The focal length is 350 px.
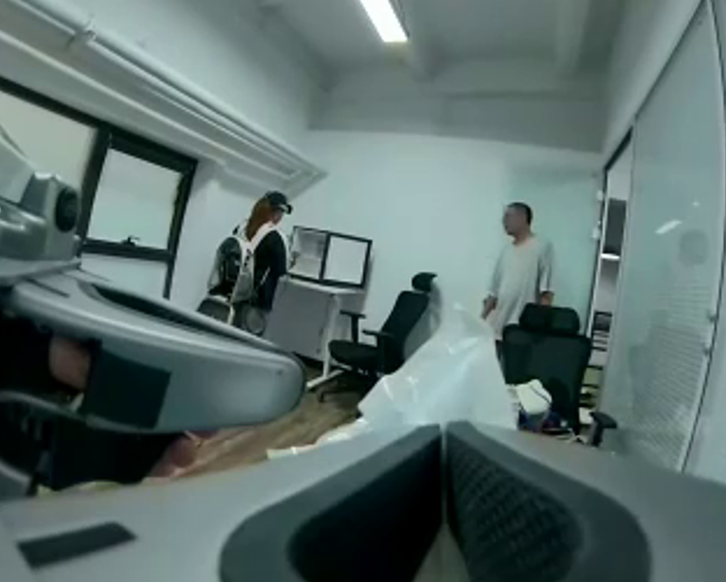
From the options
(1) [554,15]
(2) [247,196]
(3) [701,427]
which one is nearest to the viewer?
(3) [701,427]

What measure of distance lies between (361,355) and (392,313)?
0.515 m

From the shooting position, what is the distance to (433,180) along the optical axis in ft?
10.466

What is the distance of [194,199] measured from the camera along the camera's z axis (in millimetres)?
3163

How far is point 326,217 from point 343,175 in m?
0.482

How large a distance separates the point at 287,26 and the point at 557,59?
2.788 meters

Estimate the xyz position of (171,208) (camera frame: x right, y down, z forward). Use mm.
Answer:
(-1802, -721, 3117)

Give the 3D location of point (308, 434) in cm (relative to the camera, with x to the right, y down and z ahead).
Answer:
(-39.3, 98.2, 240.0)

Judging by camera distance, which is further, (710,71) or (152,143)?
(152,143)

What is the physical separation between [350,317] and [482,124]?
229.2cm

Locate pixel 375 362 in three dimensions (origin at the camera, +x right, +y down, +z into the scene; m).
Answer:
(0.094, 0.566, 2.801)

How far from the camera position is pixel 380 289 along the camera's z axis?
341.1 cm

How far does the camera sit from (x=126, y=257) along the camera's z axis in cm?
284.4

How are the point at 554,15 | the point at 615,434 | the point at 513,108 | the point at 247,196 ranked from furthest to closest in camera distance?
the point at 247,196, the point at 513,108, the point at 554,15, the point at 615,434

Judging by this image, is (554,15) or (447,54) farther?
(447,54)

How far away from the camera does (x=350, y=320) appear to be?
11.388ft

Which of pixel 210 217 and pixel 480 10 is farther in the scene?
pixel 210 217

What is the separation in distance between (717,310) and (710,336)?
0.256 feet

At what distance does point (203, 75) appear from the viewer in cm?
265.1

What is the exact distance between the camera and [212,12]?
245.2 cm

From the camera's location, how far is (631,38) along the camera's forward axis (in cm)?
164.6

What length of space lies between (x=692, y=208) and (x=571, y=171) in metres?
2.024

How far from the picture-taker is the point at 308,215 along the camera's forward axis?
383.0cm
